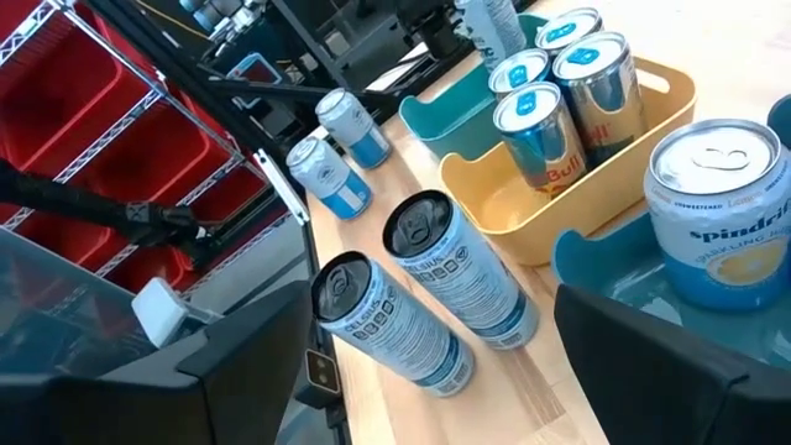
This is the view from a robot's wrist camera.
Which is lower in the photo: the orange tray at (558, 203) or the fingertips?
the fingertips
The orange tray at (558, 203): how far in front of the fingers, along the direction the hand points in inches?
approximately 7.8 inches
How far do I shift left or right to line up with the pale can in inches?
right by 5.9 inches
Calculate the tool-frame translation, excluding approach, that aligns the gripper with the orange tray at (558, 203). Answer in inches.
right by 4.5 inches, down by 1.4 inches
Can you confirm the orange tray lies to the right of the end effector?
yes
